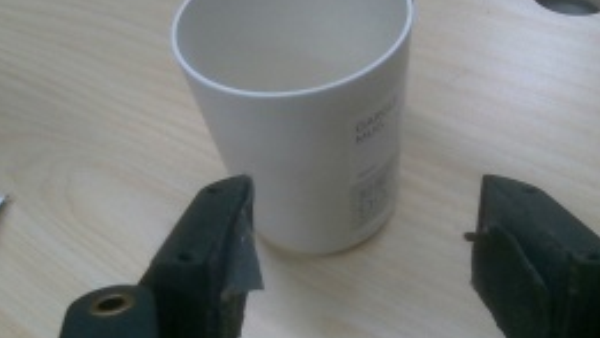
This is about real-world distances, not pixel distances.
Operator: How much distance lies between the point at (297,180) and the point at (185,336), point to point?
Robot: Around 10.1 centimeters.
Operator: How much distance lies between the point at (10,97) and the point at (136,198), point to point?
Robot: Around 12.8 centimeters.
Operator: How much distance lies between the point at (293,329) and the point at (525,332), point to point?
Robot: Around 12.9 centimeters.
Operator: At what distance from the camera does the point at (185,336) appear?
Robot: Around 7.1 centimeters.
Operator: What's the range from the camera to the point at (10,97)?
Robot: Around 31.0 centimeters.
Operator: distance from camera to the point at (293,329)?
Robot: Around 19.5 centimeters.
